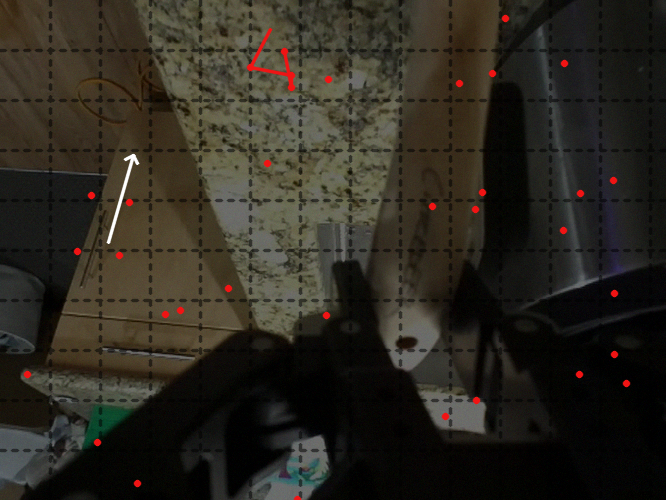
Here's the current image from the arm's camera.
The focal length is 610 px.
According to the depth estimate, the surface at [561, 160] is 25 centimeters from the camera.
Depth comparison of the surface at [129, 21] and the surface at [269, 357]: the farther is the surface at [129, 21].
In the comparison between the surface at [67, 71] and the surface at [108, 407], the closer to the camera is the surface at [108, 407].
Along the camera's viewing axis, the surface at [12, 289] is 298 centimeters out.
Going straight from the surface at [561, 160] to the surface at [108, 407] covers 137 centimeters.
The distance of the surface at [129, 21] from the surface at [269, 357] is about 159 centimeters.
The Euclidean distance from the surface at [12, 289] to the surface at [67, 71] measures 170 centimeters.
